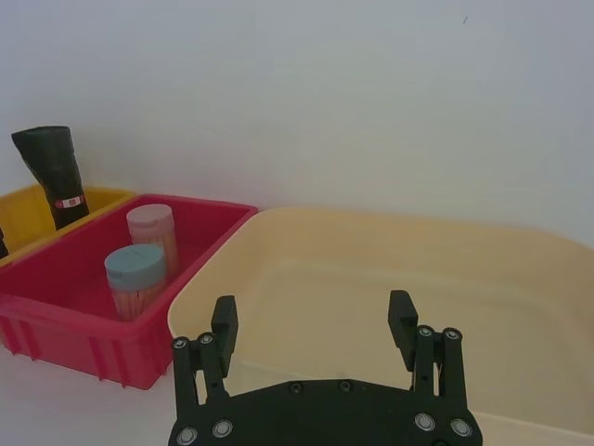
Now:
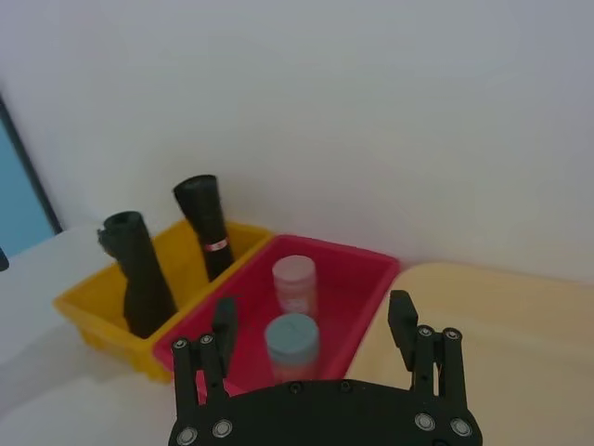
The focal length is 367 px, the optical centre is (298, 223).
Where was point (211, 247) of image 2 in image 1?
[62, 204]
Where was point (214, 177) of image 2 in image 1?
[67, 128]
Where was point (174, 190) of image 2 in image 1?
[12, 135]
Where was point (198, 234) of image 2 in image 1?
[45, 188]
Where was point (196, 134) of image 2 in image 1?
[47, 87]
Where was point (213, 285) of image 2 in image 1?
[59, 233]
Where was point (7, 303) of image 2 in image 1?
out of view
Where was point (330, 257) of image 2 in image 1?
[193, 212]
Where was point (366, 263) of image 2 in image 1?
[226, 213]
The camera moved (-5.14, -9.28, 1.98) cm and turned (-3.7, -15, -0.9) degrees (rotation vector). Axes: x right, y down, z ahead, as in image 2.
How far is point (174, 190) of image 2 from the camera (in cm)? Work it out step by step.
In image 1: (12, 135)
Lens distortion: small
Without the rotation = (12, 135) rotated by (3.7, 15, 0.9) degrees = (141, 121)
Shift in y = 121 − 190 = -69 px
Pixels from centre = 121 − 223 = -102 px
Depth = (focal length × move down − pixels from centre × move ahead) / shift = (367 × (-9.28) − (-102) × 1.98) / (-69) = (-3405.76 − (-201.96)) / (-69) = -3203.8 / (-69) = 46.4 cm
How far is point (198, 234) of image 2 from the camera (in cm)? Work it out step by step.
In image 1: (45, 188)
Lens distortion: small
Without the rotation = (45, 188) rotated by (3.7, 15, 0.9) degrees = (167, 167)
Shift in y = 167 − 234 = -67 px
Pixels from centre = 167 − 223 = -56 px
Depth = (focal length × move down − pixels from centre × move ahead) / shift = (367 × (-9.28) − (-56) × 1.98) / (-67) = (-3405.76 − (-110.88)) / (-67) = -3294.88 / (-67) = 49.2 cm
